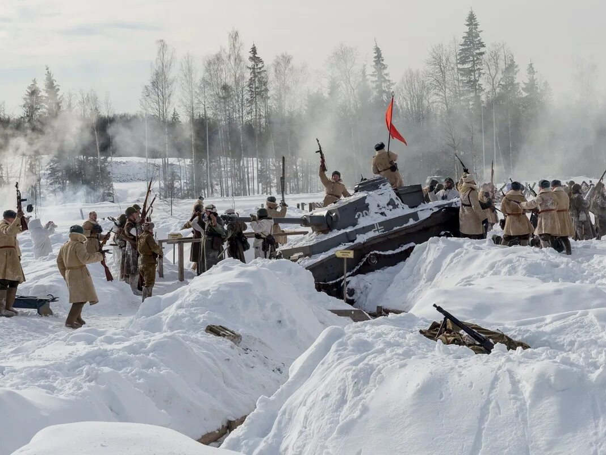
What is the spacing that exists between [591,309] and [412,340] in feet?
8.34

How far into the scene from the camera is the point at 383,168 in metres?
14.4

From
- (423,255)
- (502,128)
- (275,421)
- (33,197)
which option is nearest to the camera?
(275,421)

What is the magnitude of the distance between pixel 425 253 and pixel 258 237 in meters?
3.88

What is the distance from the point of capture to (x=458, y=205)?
44.4ft

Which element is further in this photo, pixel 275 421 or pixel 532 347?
pixel 532 347

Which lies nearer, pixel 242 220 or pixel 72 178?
pixel 242 220

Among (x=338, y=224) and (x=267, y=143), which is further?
(x=267, y=143)

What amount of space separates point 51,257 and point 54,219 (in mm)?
17121

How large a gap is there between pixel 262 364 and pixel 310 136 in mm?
40541

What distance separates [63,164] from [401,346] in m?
45.3

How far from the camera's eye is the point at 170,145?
51415 mm

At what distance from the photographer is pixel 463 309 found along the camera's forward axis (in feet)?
25.4

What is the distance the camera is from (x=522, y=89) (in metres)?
53.3

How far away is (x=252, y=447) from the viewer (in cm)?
441

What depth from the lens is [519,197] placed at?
1254cm

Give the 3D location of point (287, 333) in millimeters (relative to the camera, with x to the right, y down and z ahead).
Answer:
(-196, 1310, 8972)

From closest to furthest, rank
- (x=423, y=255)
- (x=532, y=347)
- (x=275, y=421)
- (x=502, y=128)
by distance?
(x=275, y=421)
(x=532, y=347)
(x=423, y=255)
(x=502, y=128)

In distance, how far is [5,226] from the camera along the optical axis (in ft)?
35.1

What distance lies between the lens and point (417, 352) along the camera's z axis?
4.90 m

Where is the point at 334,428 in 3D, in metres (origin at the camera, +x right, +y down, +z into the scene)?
(0.18, 1.18, 4.25)

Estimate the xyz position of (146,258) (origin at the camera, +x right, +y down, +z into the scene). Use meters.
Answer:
(-2.50, 0.49, 11.63)

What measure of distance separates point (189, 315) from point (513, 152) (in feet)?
148
